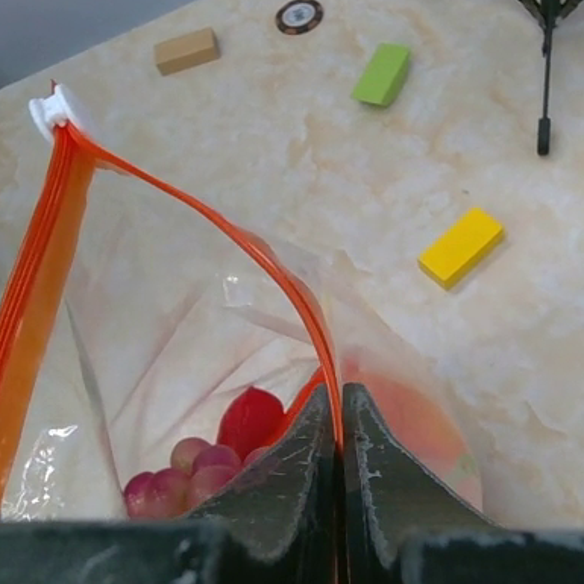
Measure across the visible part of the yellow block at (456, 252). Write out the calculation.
Actual size ~ 5.4 cm
Edge pixels: (430, 277), (493, 217)
Apparent size = sqrt((493 - 430)**2 + (277 - 217)**2) = 87 px
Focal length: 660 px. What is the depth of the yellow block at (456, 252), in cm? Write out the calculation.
Depth = focal length * actual size / apparent size = 660 * 5.4 / 87 = 41.0 cm
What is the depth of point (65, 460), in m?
0.350
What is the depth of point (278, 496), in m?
0.084
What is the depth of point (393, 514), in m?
0.078
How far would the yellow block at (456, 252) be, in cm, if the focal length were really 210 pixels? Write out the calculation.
Depth = focal length * actual size / apparent size = 210 * 5.4 / 87 = 13.0 cm
